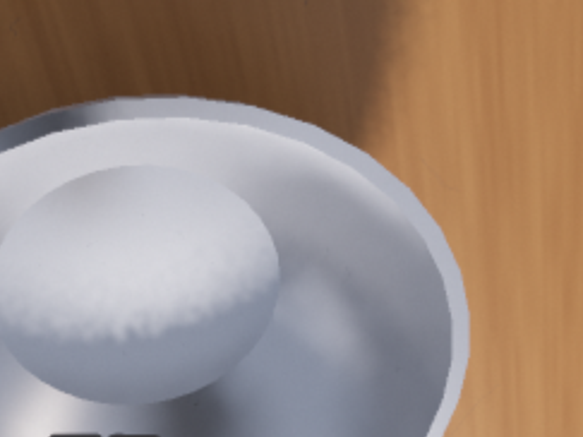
Work out how far the surface at 493,73 is from the camera's viewpoint. Tell me briefly.
Answer:
17.6 cm, roughly.
From this vantage point, how far off is the bowl near 145,327? Tell me briefly.
Answer:
Maybe 18.2 cm.
camera to the surface at 250,423 distance pls
Tell me briefly.
Answer:
Around 19.2 cm.
What's the extra depth of the surface at 541,366 beyond the surface at 3,222? Tell me briefly.
Answer:
by 5.8 cm
Identify the one closer to the camera: the surface at 329,106 or the surface at 577,222. Tell me briefly.
Answer:
The surface at 329,106.
What's the range from the camera to the surface at 99,363? Tell me briefly.
Answer:
Looks like 18.4 cm.
Judging from the image, how far is the bowl near 145,327 from the surface at 577,222? Tell me briefly.
Answer:
Roughly 9.3 cm in a straight line.
